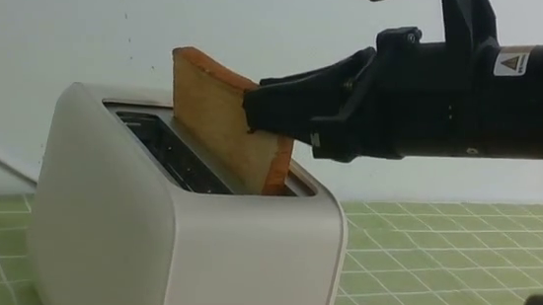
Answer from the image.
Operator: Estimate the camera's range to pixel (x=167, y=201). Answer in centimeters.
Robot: 45.6
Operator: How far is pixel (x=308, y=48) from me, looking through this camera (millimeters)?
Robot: 886
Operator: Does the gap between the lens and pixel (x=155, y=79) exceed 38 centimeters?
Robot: yes
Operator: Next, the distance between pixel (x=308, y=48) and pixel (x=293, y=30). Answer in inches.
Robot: 1.1
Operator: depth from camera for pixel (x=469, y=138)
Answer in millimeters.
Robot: 429
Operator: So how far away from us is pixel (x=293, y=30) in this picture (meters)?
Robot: 0.870
